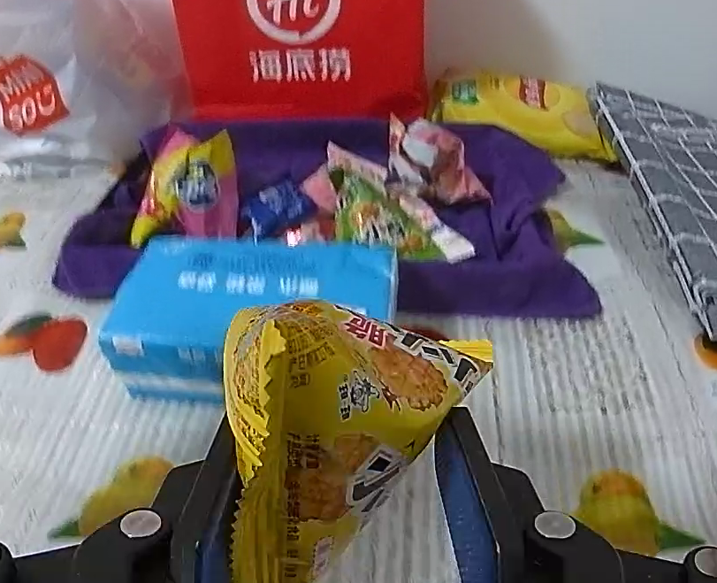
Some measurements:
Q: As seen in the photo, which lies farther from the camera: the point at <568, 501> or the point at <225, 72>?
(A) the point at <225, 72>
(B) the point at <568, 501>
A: A
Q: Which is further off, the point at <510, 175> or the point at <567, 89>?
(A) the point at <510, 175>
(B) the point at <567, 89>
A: B
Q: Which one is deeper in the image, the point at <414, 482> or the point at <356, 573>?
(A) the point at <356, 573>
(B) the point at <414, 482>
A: B
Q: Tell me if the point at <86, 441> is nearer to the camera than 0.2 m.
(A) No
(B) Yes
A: A
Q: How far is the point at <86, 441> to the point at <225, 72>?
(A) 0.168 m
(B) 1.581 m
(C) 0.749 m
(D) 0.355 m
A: D
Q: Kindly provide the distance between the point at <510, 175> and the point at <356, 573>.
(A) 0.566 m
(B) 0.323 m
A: B
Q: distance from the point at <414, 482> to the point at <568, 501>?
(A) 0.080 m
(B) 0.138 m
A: A
